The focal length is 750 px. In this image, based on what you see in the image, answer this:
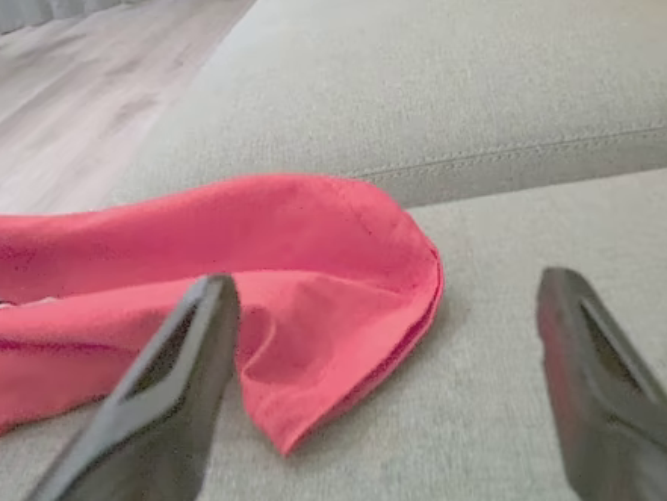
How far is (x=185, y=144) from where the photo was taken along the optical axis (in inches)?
24.68

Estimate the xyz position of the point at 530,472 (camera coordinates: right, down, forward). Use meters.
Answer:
(0.059, 0.067, 0.222)

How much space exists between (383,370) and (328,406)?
1.19 inches

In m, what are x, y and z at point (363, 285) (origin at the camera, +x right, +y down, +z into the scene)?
(0.012, 0.014, 0.295)

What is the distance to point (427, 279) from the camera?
0.986ft

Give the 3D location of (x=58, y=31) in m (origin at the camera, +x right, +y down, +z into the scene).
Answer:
(-1.198, -0.959, 3.310)

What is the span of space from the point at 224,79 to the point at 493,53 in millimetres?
275

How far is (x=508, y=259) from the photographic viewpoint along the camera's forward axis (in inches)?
12.94

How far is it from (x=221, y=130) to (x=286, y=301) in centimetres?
38.2

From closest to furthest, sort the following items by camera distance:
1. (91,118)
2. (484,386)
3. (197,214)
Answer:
(484,386)
(197,214)
(91,118)

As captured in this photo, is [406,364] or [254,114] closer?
[406,364]

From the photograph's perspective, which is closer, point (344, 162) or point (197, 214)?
point (197, 214)

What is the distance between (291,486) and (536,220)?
18.7cm

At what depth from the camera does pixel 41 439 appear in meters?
0.282

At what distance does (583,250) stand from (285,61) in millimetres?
476

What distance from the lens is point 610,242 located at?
321mm

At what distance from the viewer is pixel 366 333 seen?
28.0 centimetres

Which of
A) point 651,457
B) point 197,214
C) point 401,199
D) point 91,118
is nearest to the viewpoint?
point 651,457

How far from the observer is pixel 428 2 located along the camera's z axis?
2.595ft

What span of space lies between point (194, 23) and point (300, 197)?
2672 millimetres

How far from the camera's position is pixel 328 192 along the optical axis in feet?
1.032

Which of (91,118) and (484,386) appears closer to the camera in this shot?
(484,386)

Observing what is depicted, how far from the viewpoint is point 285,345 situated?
0.261 metres
